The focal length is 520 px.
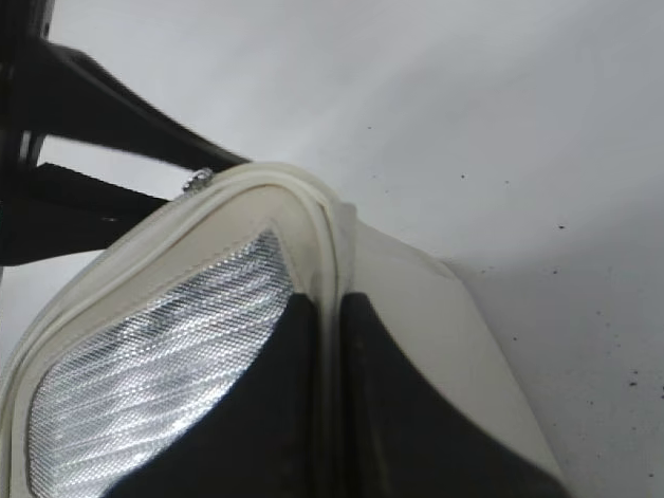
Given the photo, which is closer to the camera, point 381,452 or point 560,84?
point 381,452

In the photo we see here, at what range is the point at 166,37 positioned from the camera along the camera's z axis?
1.247ft

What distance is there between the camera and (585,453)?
0.644ft

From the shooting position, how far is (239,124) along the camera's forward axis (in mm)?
324

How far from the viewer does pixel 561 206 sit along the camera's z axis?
8.46 inches

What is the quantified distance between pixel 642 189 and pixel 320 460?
175 mm

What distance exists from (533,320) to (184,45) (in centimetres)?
29.8

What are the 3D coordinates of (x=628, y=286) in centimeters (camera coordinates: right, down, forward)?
(11.2, 1.4, 19.8)

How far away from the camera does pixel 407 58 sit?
267mm

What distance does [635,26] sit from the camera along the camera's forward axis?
8.31 inches

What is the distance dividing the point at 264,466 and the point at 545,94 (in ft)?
0.70

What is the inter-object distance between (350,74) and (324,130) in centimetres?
3.4

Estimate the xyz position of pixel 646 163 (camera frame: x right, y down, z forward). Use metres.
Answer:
(0.122, -0.033, 0.201)

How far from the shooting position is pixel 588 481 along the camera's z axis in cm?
19.4

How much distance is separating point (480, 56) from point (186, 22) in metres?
0.23

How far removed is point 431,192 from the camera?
0.25m

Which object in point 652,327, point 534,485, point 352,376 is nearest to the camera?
point 534,485

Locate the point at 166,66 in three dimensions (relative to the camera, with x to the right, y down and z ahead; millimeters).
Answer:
(-120, -133, 374)

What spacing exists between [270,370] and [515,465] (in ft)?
0.13

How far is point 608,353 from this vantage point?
19.8cm

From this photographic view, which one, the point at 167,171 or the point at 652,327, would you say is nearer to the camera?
the point at 652,327

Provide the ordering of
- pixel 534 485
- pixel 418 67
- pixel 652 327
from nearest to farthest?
pixel 534 485 → pixel 652 327 → pixel 418 67

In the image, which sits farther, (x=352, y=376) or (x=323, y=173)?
(x=323, y=173)
